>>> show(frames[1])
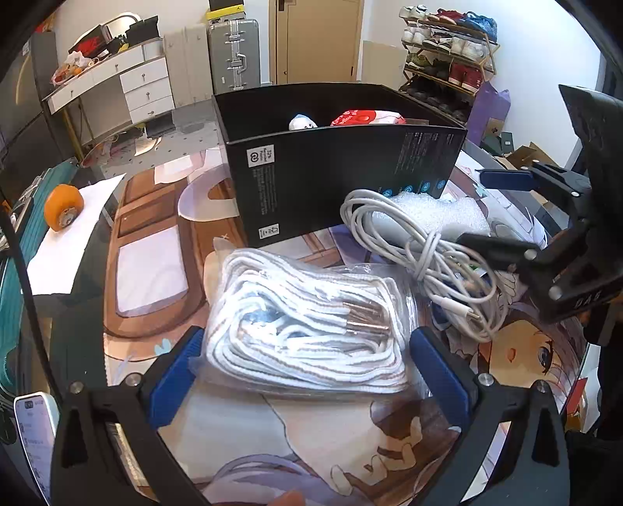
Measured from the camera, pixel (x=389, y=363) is 9.6cm away.
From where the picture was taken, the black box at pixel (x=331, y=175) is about 12.8cm away.
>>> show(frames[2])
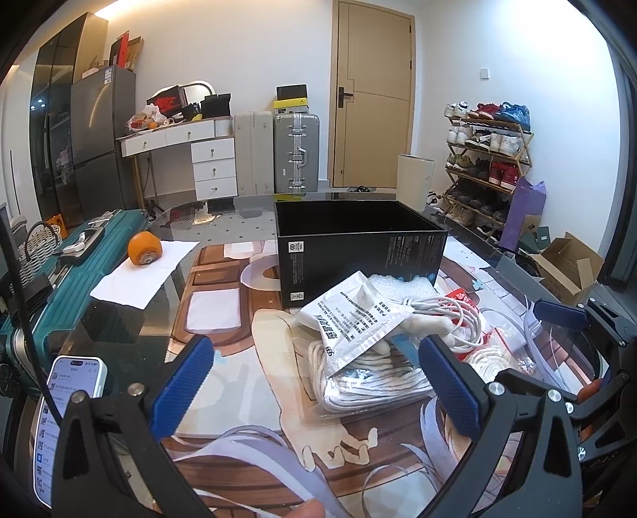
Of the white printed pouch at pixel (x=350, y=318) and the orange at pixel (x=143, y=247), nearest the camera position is the white printed pouch.
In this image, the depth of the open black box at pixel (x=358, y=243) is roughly 21.6cm.
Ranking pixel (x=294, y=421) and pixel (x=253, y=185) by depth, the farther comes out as pixel (x=253, y=185).
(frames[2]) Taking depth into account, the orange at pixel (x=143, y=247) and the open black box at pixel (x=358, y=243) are 29.4cm apart.
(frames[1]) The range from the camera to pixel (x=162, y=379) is 6.4cm.
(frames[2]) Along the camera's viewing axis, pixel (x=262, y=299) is 25.0cm out.
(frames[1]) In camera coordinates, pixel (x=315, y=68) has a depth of 181.3cm.
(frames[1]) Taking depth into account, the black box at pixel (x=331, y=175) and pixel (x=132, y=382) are 13.6cm apart.
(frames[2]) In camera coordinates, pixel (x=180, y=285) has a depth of 26.6cm.
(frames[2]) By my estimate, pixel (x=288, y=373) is 17.5cm from the camera.
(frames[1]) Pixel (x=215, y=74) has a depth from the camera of 118.8cm.
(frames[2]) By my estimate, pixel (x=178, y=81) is 149.7cm from the camera.
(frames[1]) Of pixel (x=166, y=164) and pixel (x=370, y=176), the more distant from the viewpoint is pixel (x=166, y=164).
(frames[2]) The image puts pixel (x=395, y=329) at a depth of 15.6cm.
